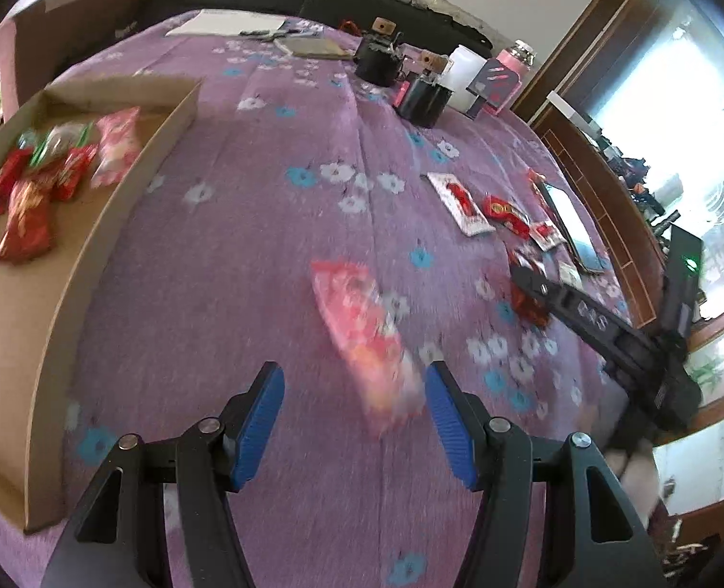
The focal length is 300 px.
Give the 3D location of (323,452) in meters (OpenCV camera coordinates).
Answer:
(-0.018, 0.074, 0.124)

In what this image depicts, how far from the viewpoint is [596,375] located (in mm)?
239

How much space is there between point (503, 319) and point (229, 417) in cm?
20.1

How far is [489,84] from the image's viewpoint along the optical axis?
0.34 m

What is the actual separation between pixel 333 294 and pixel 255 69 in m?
0.31

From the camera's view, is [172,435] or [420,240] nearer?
[172,435]

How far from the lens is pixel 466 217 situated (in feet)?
0.80

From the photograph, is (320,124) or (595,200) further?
(595,200)

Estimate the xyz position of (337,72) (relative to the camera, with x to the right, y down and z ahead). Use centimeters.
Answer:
(-3.2, -30.3, 32.3)

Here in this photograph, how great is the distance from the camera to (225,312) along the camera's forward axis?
0.14 m

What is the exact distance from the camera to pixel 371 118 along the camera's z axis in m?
0.27

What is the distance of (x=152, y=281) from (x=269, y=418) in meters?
0.10

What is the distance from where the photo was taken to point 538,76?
1084 millimetres

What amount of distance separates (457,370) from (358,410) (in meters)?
0.07

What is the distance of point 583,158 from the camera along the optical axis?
0.84 m

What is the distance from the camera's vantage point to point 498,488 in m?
0.05

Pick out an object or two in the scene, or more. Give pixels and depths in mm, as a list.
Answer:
- cardboard box (129, 187): 114 mm
- pink snack packet (366, 345): 143 mm

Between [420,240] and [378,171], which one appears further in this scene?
[378,171]
